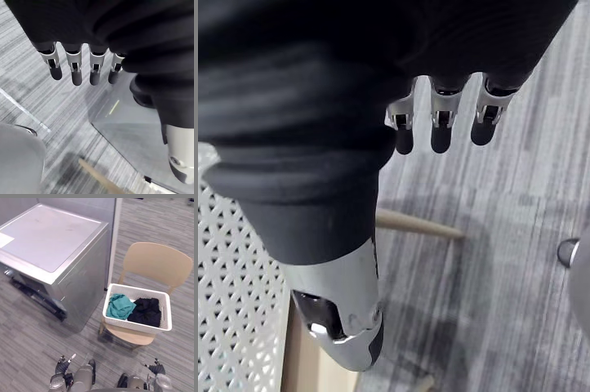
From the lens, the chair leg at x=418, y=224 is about 39.2 cm away.
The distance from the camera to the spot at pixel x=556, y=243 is 47.9 cm.
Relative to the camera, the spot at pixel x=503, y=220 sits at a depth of 54.2 cm.
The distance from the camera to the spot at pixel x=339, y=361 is 8.0 cm.
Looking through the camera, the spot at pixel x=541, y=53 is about 7.9 cm away.
